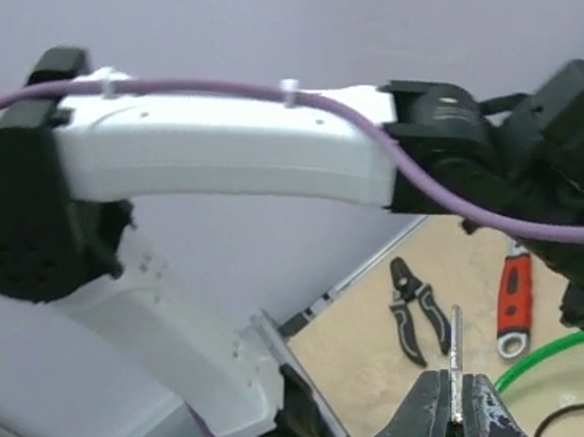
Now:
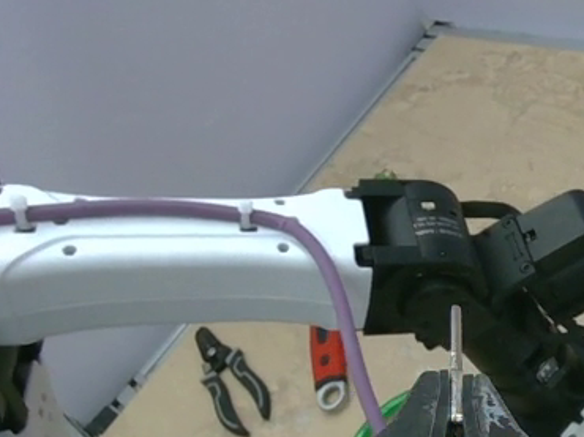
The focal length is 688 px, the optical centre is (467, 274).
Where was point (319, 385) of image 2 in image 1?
[501, 333]
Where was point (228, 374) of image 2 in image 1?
[415, 305]
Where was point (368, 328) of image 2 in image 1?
moved
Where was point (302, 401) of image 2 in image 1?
[482, 345]
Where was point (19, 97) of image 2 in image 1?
[287, 15]
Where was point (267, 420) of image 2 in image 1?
[445, 355]
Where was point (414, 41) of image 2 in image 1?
out of view
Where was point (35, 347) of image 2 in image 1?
moved
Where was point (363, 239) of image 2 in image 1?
moved
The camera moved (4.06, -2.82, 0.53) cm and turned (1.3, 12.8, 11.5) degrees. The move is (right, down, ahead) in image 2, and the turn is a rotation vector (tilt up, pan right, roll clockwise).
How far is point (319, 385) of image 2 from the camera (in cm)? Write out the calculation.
Match in image 1: (501, 333)
Lens distortion: small
Corrected for the turn = (501, 333) rotated by (-1.3, -12.8, -11.5) degrees = (360, 357)
Disparity in x = 360 - 319 = 41 px
Pixels from centre = 360 - 467 = -107 px
Depth = (focal length * move right - pixels from centre * move ahead) / disparity = (688 * 4.06 - (-107) * 0.53) / 41 = (2793.28 - (-56.71)) / 41 = 2849.99 / 41 = 69.5 cm
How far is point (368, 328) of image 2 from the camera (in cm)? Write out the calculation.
Match in image 1: it moved, so can't triangulate
Depth by eye ≈ 36.5 cm
